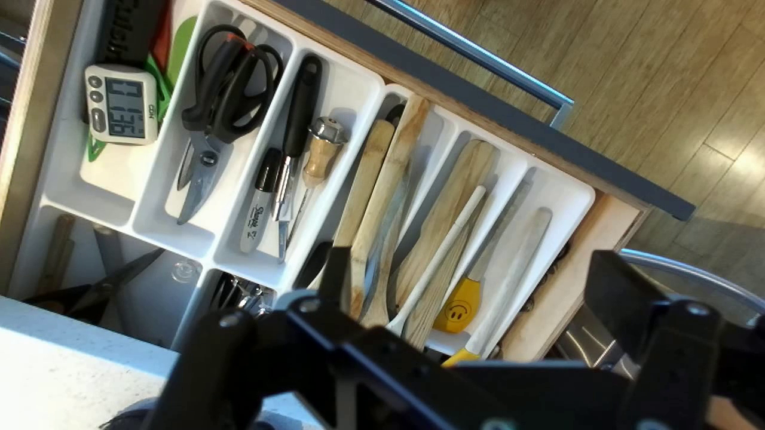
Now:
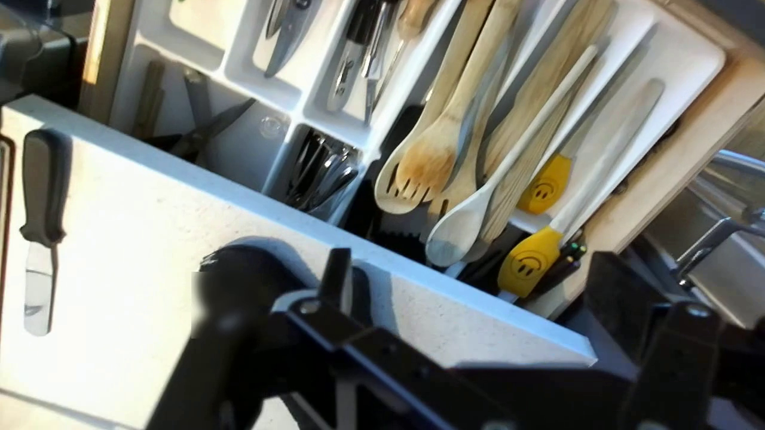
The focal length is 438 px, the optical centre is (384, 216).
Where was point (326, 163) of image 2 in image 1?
[240, 304]
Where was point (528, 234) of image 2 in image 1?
[447, 356]
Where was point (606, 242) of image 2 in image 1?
[523, 356]
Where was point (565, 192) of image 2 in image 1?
[478, 311]
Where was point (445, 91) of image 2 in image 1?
[348, 234]
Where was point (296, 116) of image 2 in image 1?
[206, 262]
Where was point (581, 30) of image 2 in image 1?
[469, 173]
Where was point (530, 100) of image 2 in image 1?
[431, 234]
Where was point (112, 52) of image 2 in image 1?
[15, 215]
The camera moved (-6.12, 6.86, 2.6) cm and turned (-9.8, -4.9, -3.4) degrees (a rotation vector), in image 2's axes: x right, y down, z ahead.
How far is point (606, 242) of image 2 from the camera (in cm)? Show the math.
Match in image 1: (523, 356)
Lens distortion: small
Without the rotation = (523, 356) rotated by (9.8, 4.9, 3.4) degrees = (552, 289)
Parallax in x = 552 - 606 = -54 px
Pixels from centre = 552 - 384 = 168 px
Depth = (focal length * move right - pixels from centre * move ahead) / parallax = (438 * (-6.12) - 168 * 2.6) / (-54) = (-2680.56 - 436.8) / (-54) = -3117.36 / (-54) = 57.7 cm
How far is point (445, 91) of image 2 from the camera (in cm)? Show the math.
Match in image 1: (348, 234)
Lens distortion: small
Without the rotation = (348, 234) rotated by (9.8, 4.9, 3.4) degrees = (387, 158)
Parallax in y = 158 - 91 = 67 px
Pixels from centre = 158 - 216 = -58 px
Depth = (focal length * move down - pixels from centre * move ahead) / parallax = (438 * 6.86 - (-58) * 2.6) / 67 = (3004.68 - (-150.8)) / 67 = 3155.48 / 67 = 47.1 cm
